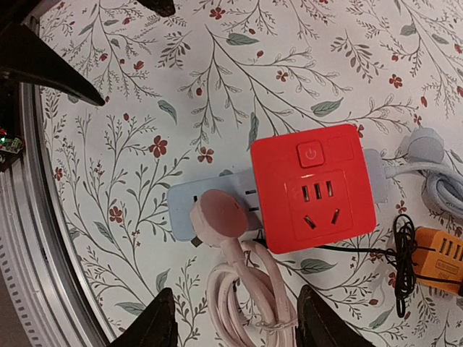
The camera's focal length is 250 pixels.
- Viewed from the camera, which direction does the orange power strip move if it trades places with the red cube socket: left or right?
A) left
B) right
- A) left
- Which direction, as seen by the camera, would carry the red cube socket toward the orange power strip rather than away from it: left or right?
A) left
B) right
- B) right
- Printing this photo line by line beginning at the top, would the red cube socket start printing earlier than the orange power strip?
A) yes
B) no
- A) yes
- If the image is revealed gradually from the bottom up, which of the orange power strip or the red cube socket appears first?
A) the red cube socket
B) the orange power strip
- B) the orange power strip
